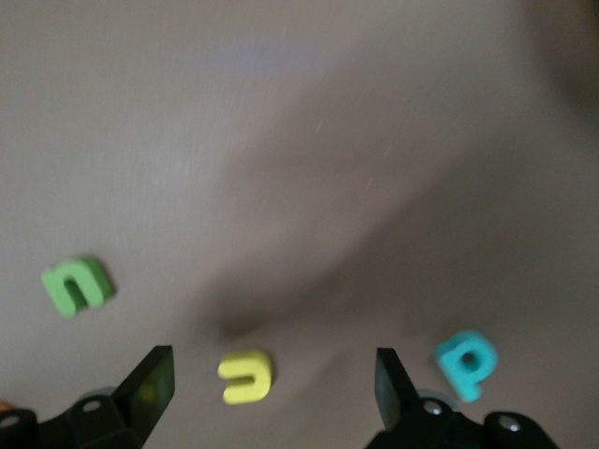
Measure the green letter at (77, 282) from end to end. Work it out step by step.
True span ≈ 2.5 cm
Endpoints: (66, 261), (89, 306)
Span in pixels = √((89 - 66)² + (306 - 261)²) = 51 px
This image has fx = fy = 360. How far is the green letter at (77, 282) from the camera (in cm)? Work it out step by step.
Distance from the camera = focal length · true span / span in pixels = 360 · 2.5 / 51 = 17.6 cm
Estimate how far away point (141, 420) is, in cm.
12.0
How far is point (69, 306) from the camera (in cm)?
16.8
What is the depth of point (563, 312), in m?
0.178
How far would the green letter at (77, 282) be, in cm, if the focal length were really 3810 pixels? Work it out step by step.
Distance from the camera = focal length · true span / span in pixels = 3810 · 2.5 / 51 = 186.8 cm
